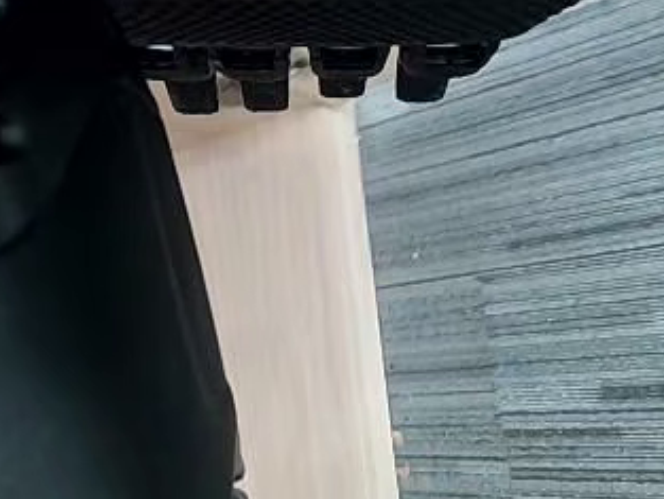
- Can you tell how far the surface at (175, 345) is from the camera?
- about 6.4 centimetres
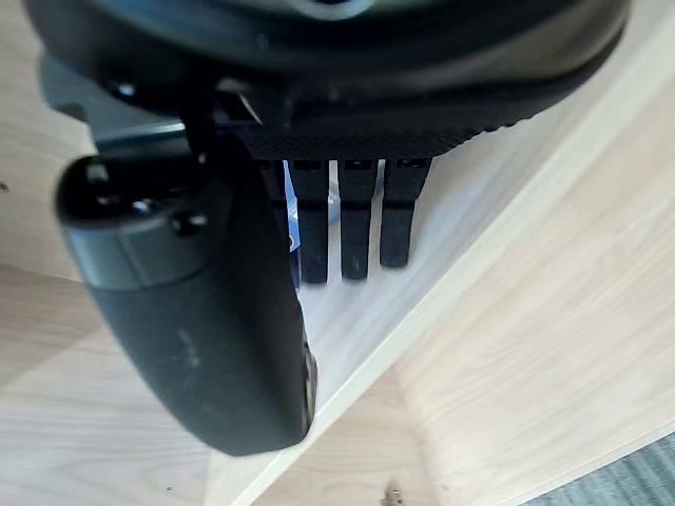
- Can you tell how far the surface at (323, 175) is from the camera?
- about 11.9 centimetres
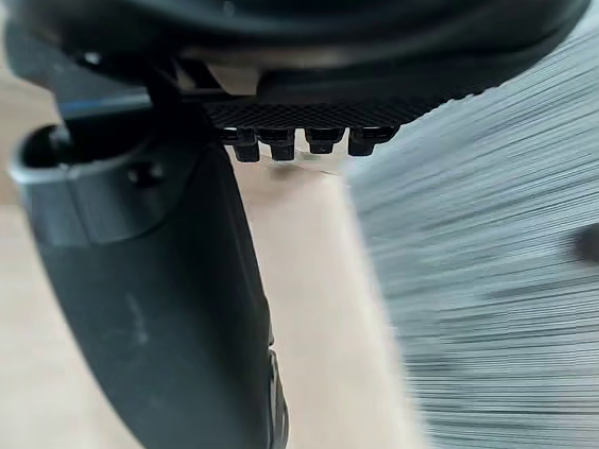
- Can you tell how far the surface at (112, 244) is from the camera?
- about 4.7 centimetres
